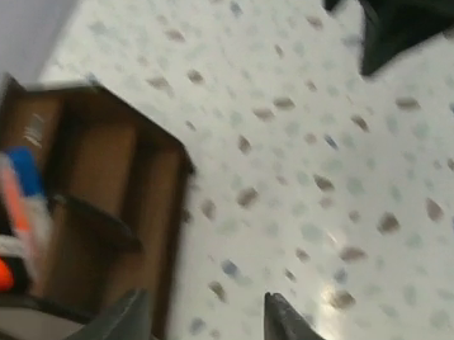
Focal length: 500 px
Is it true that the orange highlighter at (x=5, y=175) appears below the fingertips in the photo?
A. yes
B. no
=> B.
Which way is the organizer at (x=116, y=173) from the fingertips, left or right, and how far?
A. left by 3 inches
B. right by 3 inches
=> A.
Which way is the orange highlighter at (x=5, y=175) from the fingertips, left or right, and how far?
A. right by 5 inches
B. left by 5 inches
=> B.
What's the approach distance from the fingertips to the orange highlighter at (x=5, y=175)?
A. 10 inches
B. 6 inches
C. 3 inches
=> B.
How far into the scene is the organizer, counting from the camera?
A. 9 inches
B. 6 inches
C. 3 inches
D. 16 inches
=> D.
